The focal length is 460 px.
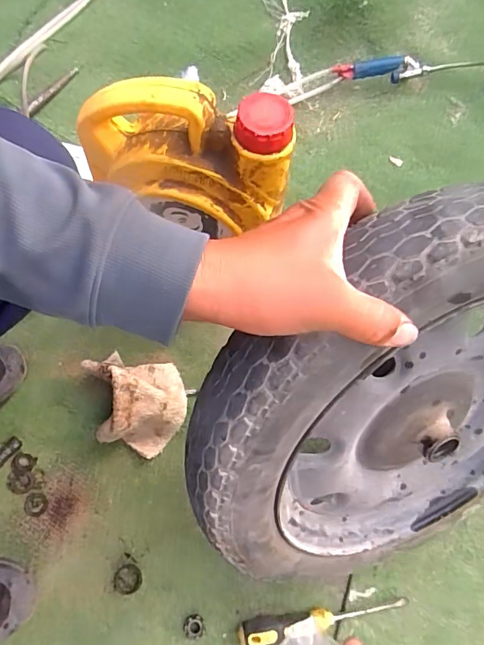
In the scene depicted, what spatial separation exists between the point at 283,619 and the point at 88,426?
34.2 cm

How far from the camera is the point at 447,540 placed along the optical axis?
605 millimetres

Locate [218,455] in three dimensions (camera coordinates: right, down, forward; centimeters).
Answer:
(-1.7, 9.3, 32.1)

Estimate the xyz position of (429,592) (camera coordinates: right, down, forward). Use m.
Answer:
(0.234, 0.338, 0.584)

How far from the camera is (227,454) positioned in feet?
1.044

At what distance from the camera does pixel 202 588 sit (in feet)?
1.852

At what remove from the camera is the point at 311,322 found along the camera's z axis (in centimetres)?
26.3

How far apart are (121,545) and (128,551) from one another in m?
0.011

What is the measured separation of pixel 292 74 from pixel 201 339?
50.5 cm

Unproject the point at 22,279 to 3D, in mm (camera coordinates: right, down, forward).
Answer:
(-127, -25, 259)

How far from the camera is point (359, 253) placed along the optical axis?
0.969ft

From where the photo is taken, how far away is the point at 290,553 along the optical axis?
430 mm

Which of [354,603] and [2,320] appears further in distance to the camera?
[354,603]

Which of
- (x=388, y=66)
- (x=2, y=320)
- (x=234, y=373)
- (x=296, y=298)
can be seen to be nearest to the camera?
(x=296, y=298)

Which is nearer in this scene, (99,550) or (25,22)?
(99,550)

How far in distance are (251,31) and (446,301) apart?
2.369ft

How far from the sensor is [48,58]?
78.9 cm

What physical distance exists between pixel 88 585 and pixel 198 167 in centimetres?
51.6

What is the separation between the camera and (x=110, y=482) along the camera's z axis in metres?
0.602

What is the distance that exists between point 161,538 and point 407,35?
0.916 metres

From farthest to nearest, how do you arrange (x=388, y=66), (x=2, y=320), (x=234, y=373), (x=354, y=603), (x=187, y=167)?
(x=388, y=66) > (x=354, y=603) > (x=187, y=167) > (x=2, y=320) > (x=234, y=373)

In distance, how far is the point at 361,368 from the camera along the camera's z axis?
1.014 ft

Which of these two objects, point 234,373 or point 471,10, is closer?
point 234,373
